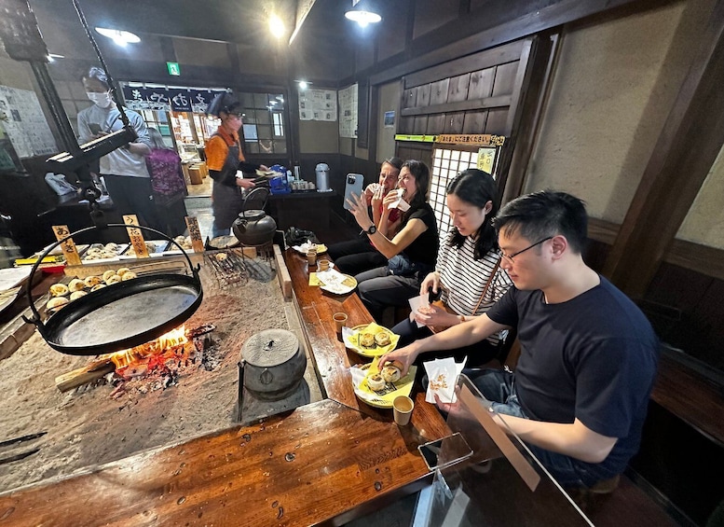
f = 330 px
How far does the camera sit from point x=560, y=409 in cm? -> roughly 93.9 centimeters
How far does the camera sit from the large black iron pan in cm? -> roughly 125.2 centimeters
How far does the camera sit from the woman holding food seen at x=463, y=270 in cm? -> roughly 152.4 centimeters
How far does the camera sit from point x=143, y=384 in cm? -> roughly 118.9 centimeters
How far does the camera sit from the man's eyeglasses in cm? -> roughly 88.8 centimeters
How far does the camera sit from the smartphone seen at x=445, y=451 in cm? -> roughly 86.2 centimeters
How far from the camera would you say point x=392, y=370 is in cm? -> roughly 104.9 centimeters
